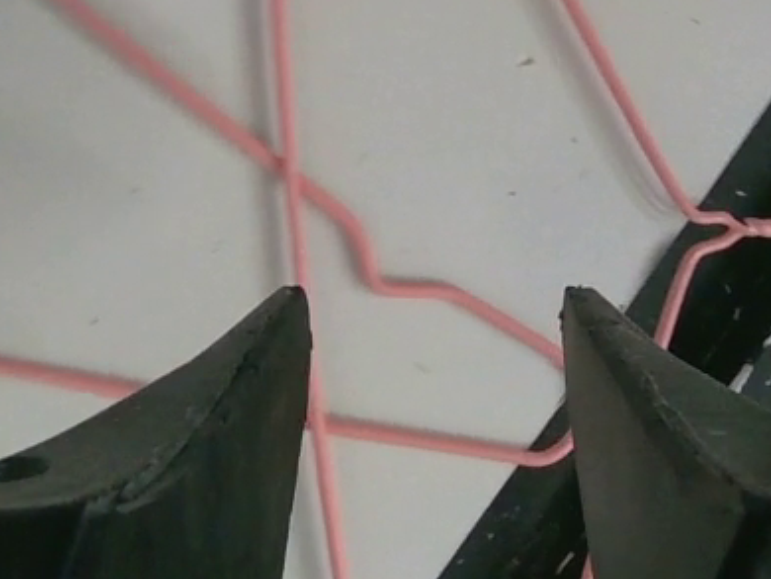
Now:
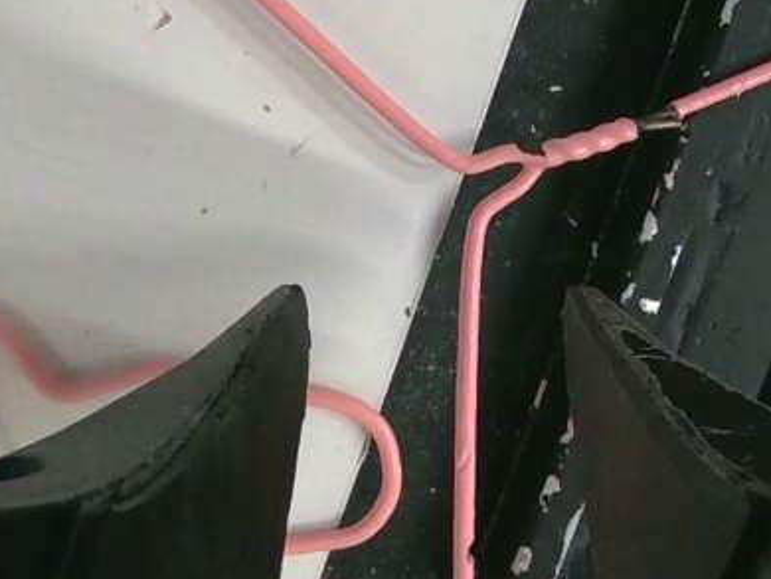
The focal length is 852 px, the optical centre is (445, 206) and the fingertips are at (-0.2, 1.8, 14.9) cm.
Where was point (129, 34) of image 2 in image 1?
[502, 64]
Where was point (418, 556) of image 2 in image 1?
[550, 508]
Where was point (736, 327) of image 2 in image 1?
out of view
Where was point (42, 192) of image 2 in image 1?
[414, 148]
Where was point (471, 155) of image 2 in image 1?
[697, 211]
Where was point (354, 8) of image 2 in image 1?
[647, 94]
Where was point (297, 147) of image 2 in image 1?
[585, 172]
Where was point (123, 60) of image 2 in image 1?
[493, 80]
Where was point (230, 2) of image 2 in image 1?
[573, 63]
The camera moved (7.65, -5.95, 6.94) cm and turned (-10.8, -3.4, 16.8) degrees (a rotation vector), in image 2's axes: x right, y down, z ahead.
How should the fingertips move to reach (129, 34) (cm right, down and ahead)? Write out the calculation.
Match in image 1: (502, 64)
Lens distortion: small
Without the rotation = (502, 64) rotated by (10.8, 3.4, -16.8) degrees = (486, -126)
Shift in x = 486 - 129 = 357 px
Pixels from centre = 486 - 445 = 41 px
Depth = (focal length * move right - pixels from centre * move ahead) / shift = (852 * 7.65 - 41 * 6.94) / 357 = (6517.8 - 284.54) / 357 = 6233.26 / 357 = 17.5 cm
Right of the camera = (x - centre x) * depth / focal length = (129 - 445) * 17.5 / 852 = -6.5 cm
Down from the camera = (y - centre y) * depth / focal length = (34 - 206) * 17.5 / 852 = -3.5 cm
Offset = (right, down, depth) - fingertips = (-6.5, -3.5, 17.5) - (-0.2, 1.8, 14.9) = (-6.3, -5.3, 2.6) cm
Would the fingertips close on that exact spot? no
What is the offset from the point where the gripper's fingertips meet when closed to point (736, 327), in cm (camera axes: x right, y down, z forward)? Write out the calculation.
Match in image 1: out of view, so can't triangulate
Depth by eye ~ 19.1 cm
Right of the camera = (x - centre x) * depth / focal length = (736 - 445) * 19.1 / 852 = 6.5 cm
Down from the camera = (y - centre y) * depth / focal length = (327 - 206) * 19.1 / 852 = 2.7 cm
Offset = (right, down, depth) - fingertips = (6.5, 2.7, 19.1) - (-0.2, 1.8, 14.9) = (6.7, 0.9, 4.2) cm
Would the fingertips close on that exact spot? no
